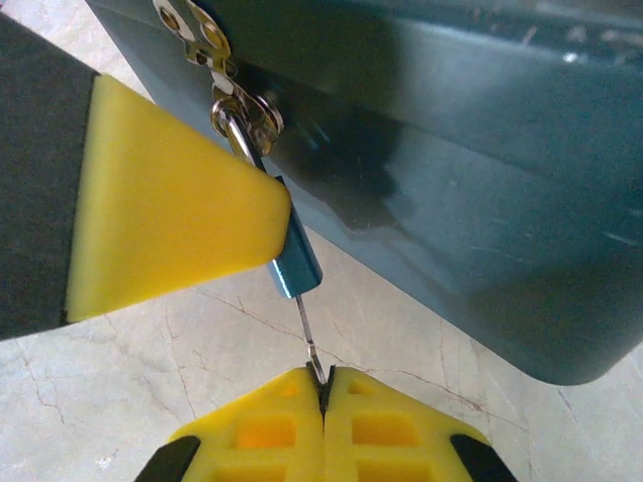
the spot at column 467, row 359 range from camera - 0.13 metres.
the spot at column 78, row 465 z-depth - 0.18 metres.
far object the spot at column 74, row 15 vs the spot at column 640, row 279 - The spot at column 74, row 15.
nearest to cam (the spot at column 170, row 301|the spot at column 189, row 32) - The spot at column 189, row 32.
